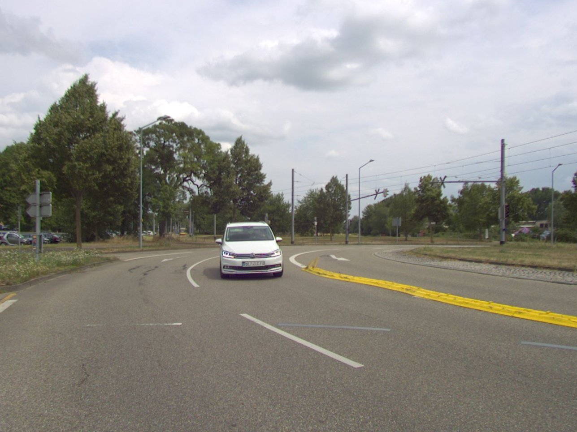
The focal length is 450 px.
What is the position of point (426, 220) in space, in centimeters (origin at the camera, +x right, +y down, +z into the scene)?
(1873, 60, 6342)

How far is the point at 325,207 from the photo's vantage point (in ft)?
221

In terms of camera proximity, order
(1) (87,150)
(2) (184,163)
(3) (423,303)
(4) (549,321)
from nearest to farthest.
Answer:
(4) (549,321)
(3) (423,303)
(1) (87,150)
(2) (184,163)

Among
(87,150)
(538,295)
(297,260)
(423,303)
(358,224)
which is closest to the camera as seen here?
(423,303)

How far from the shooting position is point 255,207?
4784 centimetres

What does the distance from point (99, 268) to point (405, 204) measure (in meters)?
57.6

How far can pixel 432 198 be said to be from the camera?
60.5m

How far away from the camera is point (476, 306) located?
8.27 meters

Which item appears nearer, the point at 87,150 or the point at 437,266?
the point at 437,266

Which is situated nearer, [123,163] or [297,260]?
[297,260]

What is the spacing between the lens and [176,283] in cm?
1306

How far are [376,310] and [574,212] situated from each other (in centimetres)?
6550

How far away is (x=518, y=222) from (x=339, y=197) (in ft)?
79.3

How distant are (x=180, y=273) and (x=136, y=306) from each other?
26.4 ft

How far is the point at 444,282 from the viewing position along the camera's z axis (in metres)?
12.8

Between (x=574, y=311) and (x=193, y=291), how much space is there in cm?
799

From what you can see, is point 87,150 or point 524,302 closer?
point 524,302

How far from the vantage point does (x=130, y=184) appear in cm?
3185

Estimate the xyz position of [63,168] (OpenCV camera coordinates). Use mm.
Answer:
(-15270, -3198, 29194)

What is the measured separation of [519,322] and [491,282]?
6110mm

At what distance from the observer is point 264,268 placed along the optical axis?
1280cm

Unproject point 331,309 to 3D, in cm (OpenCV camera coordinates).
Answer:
(79, 173, 859)

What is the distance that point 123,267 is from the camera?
21.1 meters
